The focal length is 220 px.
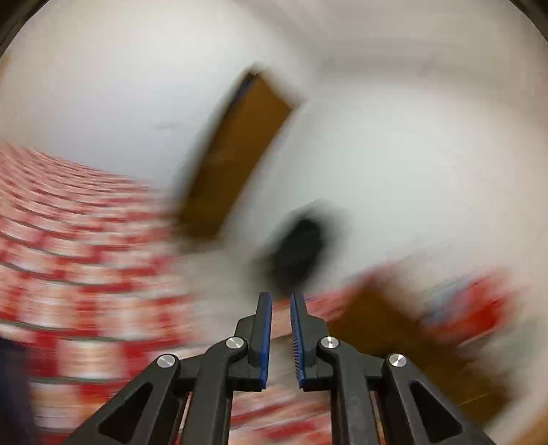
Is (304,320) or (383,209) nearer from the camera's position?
(304,320)

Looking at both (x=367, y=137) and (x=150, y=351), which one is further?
(x=367, y=137)

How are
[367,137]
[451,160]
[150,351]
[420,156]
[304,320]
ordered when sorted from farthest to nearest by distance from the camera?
1. [367,137]
2. [420,156]
3. [451,160]
4. [150,351]
5. [304,320]

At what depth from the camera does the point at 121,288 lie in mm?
422

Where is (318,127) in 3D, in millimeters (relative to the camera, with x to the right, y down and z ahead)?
(496, -1082, 2334)

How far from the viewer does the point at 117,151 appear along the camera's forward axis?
5.422ft

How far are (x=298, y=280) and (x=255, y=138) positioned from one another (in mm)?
1564

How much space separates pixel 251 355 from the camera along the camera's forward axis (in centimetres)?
7.0

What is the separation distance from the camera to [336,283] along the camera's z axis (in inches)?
69.50

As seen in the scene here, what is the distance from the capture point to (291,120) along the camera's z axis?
8.753ft

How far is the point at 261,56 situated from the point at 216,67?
1.844 feet

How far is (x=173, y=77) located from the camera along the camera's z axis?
1.673 m

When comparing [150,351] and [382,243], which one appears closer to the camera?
[150,351]

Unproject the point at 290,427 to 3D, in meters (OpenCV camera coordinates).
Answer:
(0.030, 0.401, 0.302)

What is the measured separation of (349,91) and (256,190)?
167.6 cm

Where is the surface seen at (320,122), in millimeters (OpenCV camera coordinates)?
(519, -1149, 2330)

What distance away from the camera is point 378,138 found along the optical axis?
1801 mm

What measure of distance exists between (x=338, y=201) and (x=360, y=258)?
562mm

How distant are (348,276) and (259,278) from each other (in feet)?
3.067

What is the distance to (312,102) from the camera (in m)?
2.488

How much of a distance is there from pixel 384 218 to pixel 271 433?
165.9 cm

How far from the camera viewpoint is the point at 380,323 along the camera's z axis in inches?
35.38

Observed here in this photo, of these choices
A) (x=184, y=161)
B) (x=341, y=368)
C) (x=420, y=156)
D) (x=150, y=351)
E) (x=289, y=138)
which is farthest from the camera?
(x=289, y=138)
